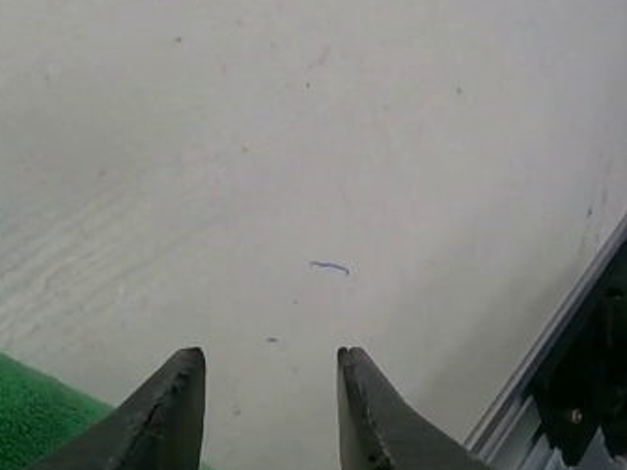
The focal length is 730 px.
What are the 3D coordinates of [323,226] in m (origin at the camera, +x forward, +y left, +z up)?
(0.316, -0.004, 0.004)

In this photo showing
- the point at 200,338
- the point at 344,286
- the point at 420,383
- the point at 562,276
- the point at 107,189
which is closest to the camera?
the point at 107,189

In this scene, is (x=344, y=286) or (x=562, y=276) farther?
(x=562, y=276)

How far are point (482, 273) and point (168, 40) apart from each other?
0.733ft

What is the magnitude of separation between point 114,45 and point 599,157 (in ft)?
1.252

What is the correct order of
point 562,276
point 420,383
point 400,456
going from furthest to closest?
point 562,276 > point 420,383 > point 400,456

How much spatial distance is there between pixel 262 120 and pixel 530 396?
251 millimetres

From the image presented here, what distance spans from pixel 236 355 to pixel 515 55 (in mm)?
264

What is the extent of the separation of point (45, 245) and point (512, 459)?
0.302 meters

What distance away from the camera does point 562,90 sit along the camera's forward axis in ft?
1.563

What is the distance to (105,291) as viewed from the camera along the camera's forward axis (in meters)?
0.241

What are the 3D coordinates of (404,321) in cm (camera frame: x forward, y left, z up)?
(35.3, -4.4, -4.2)

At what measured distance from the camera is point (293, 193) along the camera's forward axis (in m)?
0.303

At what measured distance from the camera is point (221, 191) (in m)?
0.276

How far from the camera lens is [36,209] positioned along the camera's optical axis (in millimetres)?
225

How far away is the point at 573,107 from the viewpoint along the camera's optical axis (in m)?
0.487

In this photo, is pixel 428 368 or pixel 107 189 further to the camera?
pixel 428 368

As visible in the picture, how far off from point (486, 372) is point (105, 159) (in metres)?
0.252

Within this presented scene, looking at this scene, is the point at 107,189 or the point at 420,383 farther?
the point at 420,383

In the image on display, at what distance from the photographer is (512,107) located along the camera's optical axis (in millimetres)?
429

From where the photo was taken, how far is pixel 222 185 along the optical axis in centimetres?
27.7

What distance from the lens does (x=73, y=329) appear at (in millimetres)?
233

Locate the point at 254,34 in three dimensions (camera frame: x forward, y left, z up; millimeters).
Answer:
(290, 23, 80)
